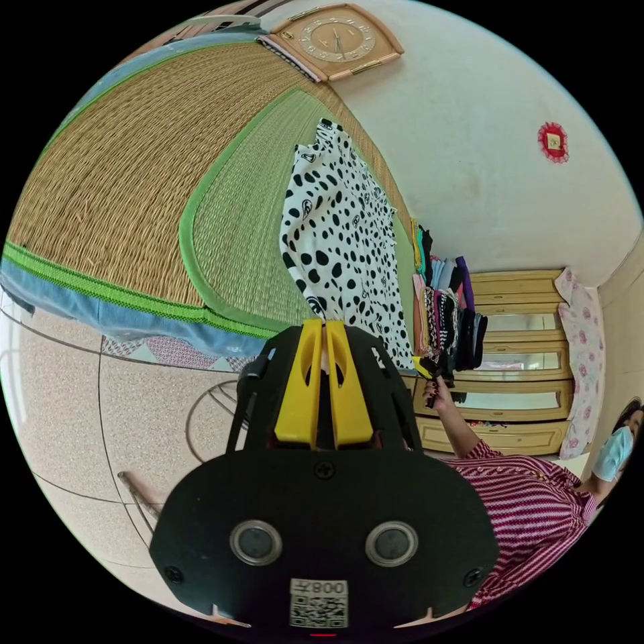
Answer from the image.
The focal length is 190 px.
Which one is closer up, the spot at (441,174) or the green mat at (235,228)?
the green mat at (235,228)
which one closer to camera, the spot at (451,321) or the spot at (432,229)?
the spot at (451,321)
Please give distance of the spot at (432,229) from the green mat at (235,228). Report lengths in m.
1.588 m
